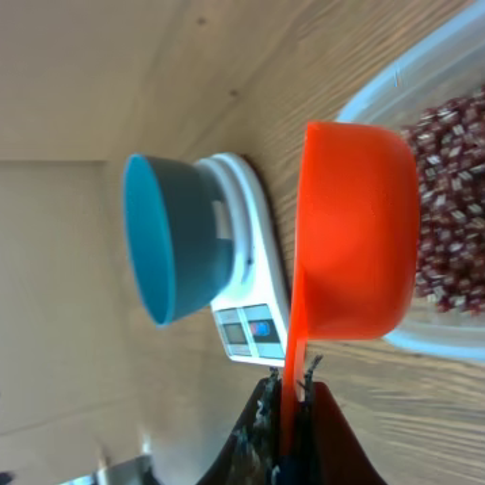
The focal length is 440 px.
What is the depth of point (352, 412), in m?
0.35
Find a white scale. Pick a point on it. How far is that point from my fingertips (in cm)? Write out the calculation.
Where the fingertips would meet: at (303, 403), depth ≈ 9.5 cm
White scale: at (251, 302), depth ≈ 43.1 cm
Forward = object depth − fingertip depth = 43.1 − 9.5 = 33.6 cm
Right of the fingertips ≈ -5.1 cm
Down from the fingertips ≈ 2.5 cm
Distance = √(forward² + right² + down²) = √(33.6² + (-5.1)² + 2.5²) = 34.1 cm
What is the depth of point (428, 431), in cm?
28.4
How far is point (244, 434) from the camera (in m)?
0.07
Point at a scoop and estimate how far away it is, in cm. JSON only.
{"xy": [356, 207], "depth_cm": 10.2}
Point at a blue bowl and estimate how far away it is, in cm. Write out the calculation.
Position in the image: (179, 255)
Edge pixels: (160, 158), (194, 311)
Span in pixels = √((194 − 160)² + (311 − 158)²) = 157 px
Real span ≈ 13.9 cm
Distance = focal length × real span ÷ span in pixels = 440 × 13.9 ÷ 157 = 39.0 cm
